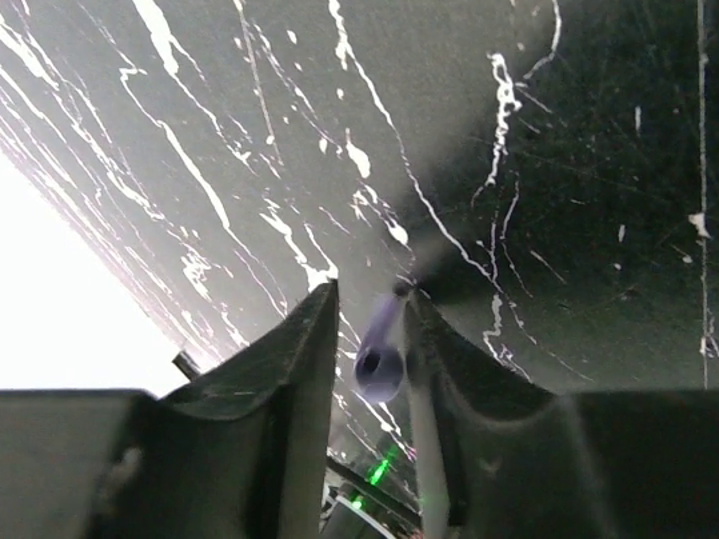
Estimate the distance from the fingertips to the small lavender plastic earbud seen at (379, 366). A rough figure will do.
My estimate: 0.02 m.
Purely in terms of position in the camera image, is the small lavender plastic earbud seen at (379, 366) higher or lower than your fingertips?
In the camera image, the small lavender plastic earbud seen at (379, 366) appears lower than the fingertips.
